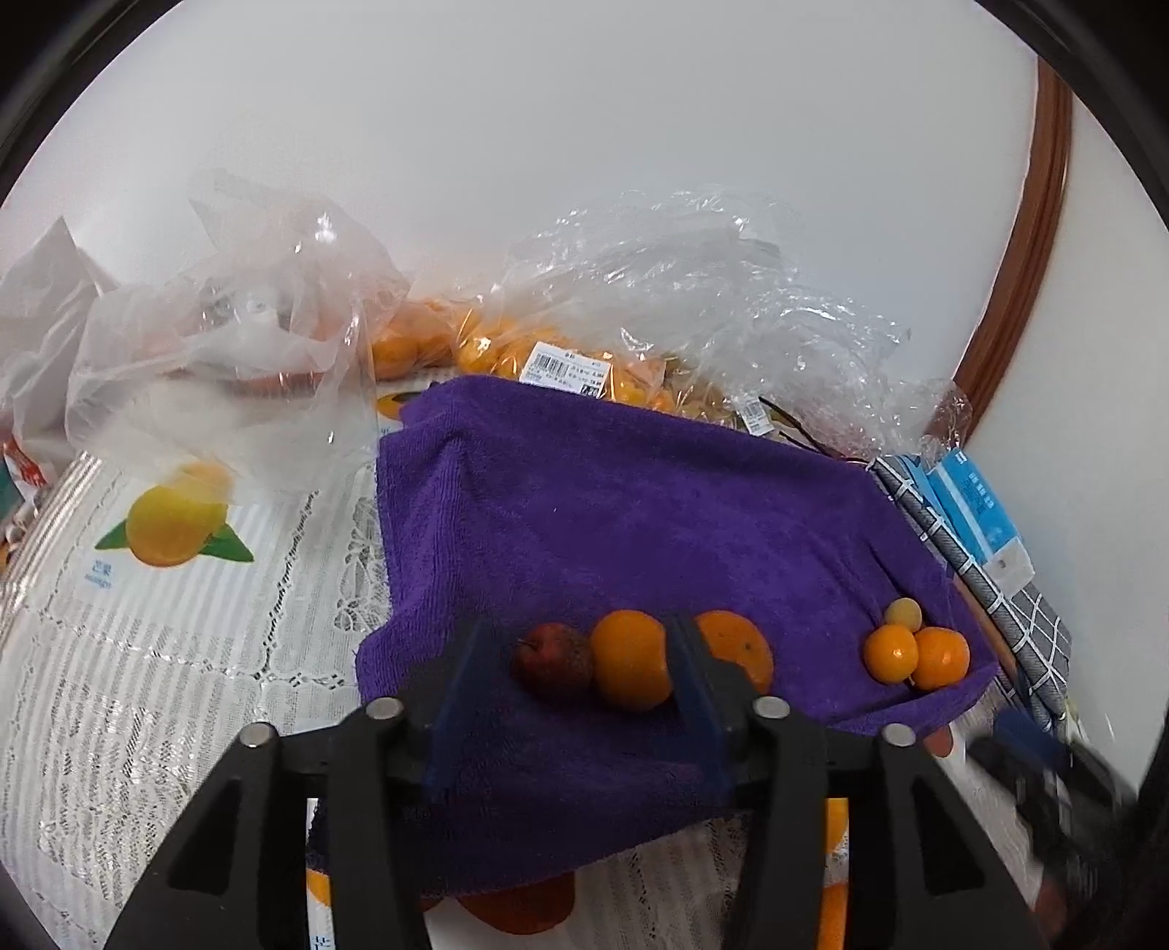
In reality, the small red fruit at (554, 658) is 26 mm wide.
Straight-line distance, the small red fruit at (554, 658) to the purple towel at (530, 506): 88 mm.
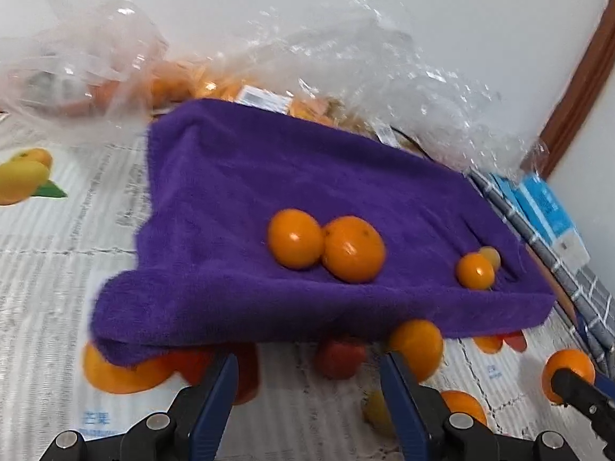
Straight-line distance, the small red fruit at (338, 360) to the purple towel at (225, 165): 156 mm.
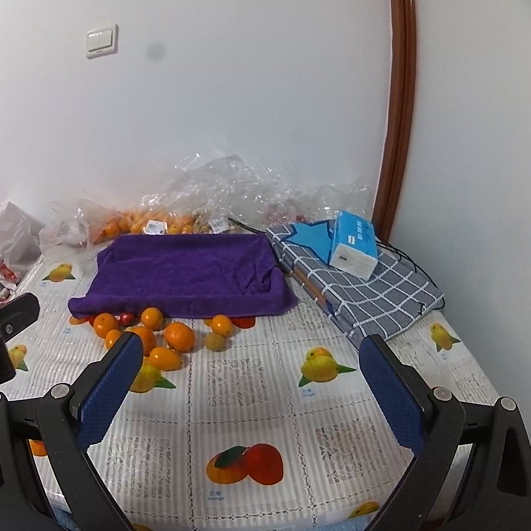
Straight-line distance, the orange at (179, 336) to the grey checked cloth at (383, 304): 347 mm.
